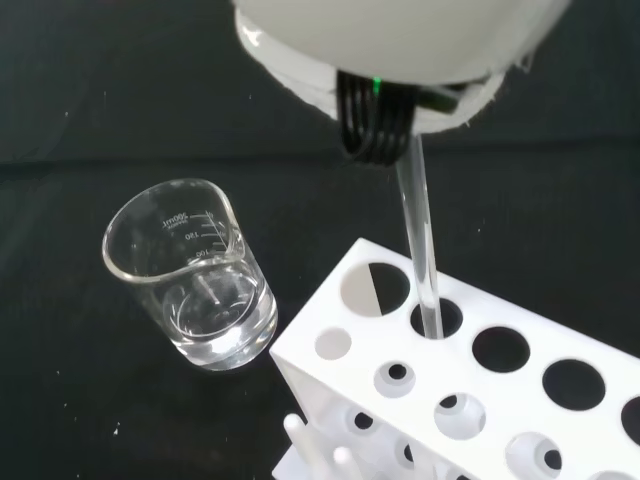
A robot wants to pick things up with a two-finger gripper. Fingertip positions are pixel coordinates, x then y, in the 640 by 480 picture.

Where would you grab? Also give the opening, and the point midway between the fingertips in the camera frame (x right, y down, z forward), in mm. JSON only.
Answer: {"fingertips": [[111, 307], [260, 219]], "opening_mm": 90, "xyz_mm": [-72, 11, 328]}

